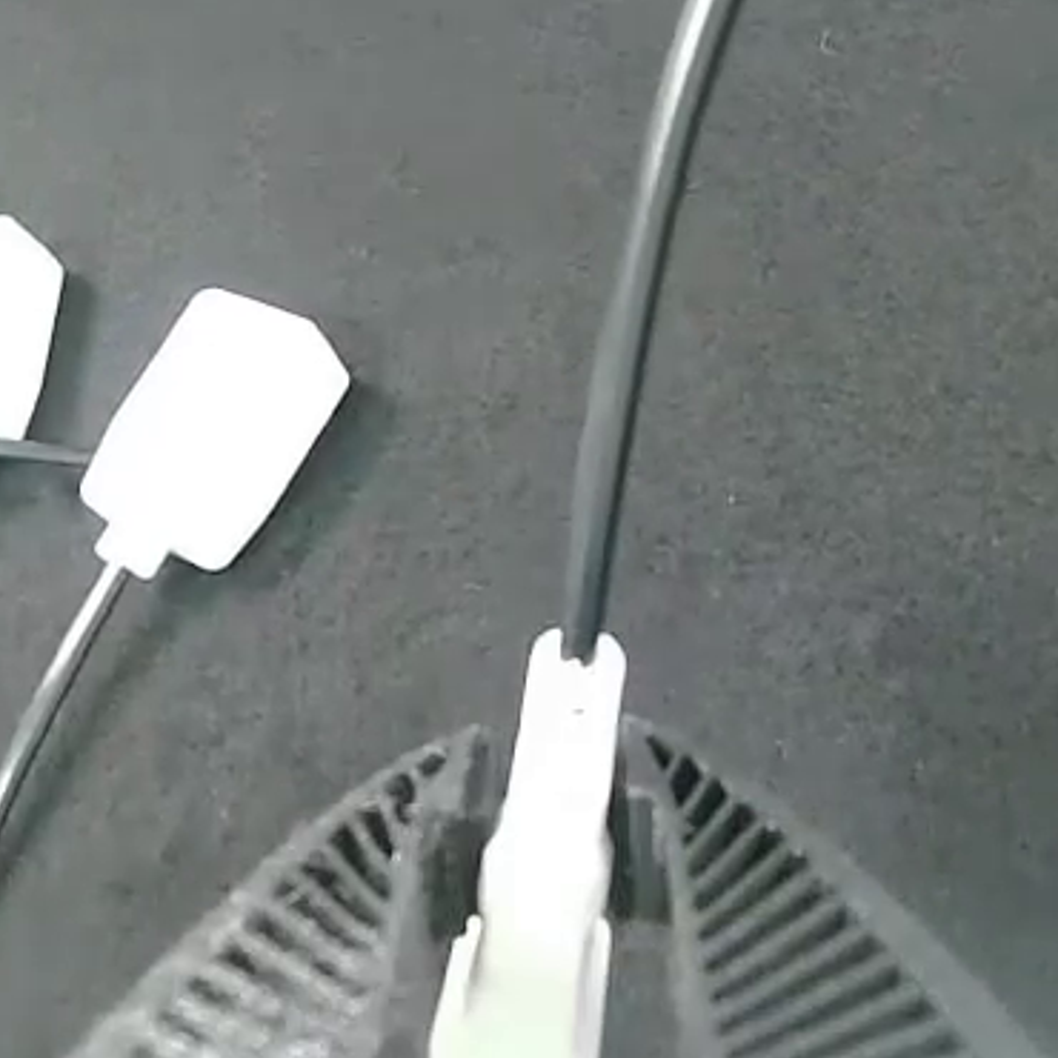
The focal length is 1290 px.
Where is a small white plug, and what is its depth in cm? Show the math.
Pixel: (230, 407)
Opposite edges: (129, 567), (287, 312)
Apparent size = √((287 - 129)² + (567 - 312)²) = 300 px
True size ≈ 5.5 cm
Distance = focal length × true size / apparent size = 1290 × 5.5 / 300 = 23.6 cm
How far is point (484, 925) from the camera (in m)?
0.12
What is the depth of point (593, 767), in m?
0.12
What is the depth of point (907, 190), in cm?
24.5
